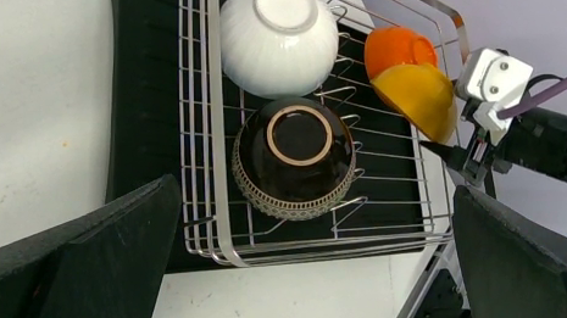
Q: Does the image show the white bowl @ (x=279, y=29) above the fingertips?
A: Yes.
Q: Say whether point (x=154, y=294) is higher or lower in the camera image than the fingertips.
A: In the camera image, point (x=154, y=294) appears lower than the fingertips.
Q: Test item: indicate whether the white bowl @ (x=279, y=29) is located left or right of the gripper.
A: Left, no doubt.
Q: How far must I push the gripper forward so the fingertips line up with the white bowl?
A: Approx. 0.240 m.
